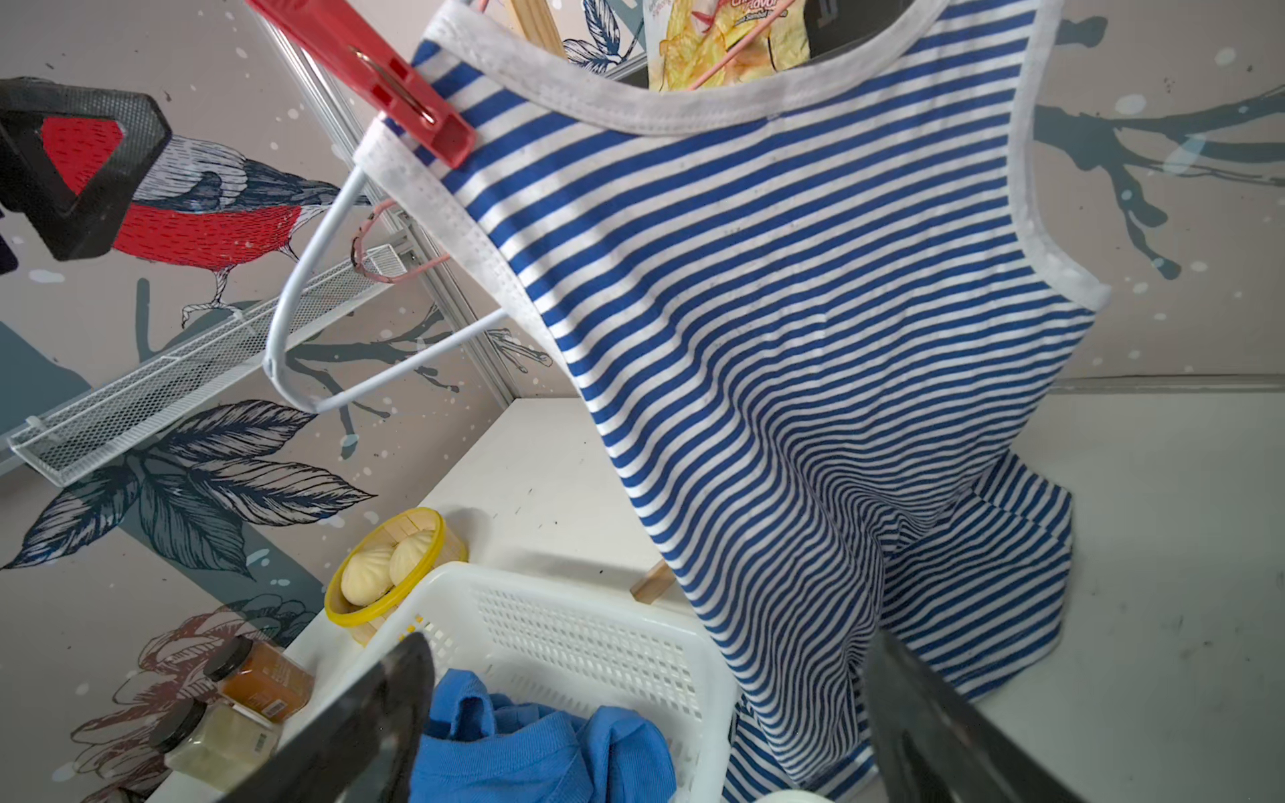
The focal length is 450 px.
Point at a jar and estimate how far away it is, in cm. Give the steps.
Location: (251, 673)
Opposite edges: (220, 647), (298, 709)
Size in pixels = √((298 - 220)² + (709 - 647)²) = 100 px
Real size ≈ 11.0 cm
Distance = focal length × real size / size in pixels = 450 × 11.0 / 100 = 49.5 cm
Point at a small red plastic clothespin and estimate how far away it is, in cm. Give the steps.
Location: (327, 29)
Opposite edges: (349, 87), (386, 43)
Size in pixels = √((386 - 349)² + (87 - 43)²) = 57 px
Real size ≈ 1.5 cm
Distance = focal length × real size / size in pixels = 450 × 1.5 / 57 = 11.8 cm
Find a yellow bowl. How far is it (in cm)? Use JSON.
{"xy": [363, 620], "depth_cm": 53.6}
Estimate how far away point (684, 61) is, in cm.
40.5
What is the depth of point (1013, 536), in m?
0.38
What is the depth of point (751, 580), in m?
0.23
